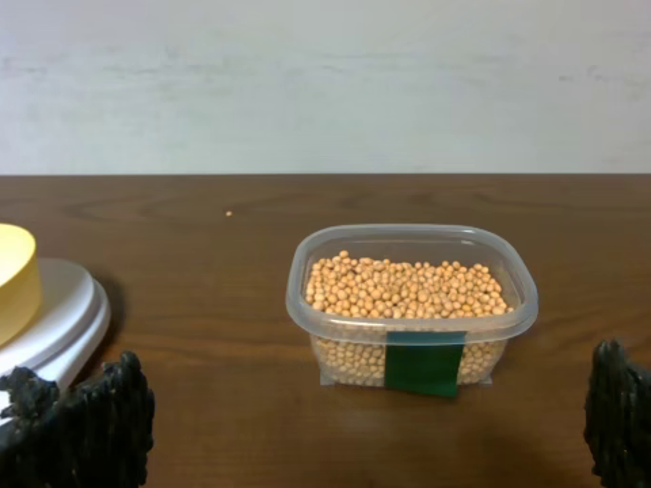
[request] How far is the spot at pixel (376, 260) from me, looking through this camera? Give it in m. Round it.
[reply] It's roughly 0.33 m from the lens.
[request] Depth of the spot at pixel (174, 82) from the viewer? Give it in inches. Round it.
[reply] Approximately 22 in.
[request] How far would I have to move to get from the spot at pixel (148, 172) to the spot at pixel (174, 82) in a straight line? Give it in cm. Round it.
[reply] 14 cm or so.
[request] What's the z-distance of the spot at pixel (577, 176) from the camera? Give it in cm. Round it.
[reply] That's 59 cm.
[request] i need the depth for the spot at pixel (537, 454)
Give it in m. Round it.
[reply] The spot at pixel (537, 454) sits about 0.25 m away.
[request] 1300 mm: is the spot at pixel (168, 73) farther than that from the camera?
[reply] No
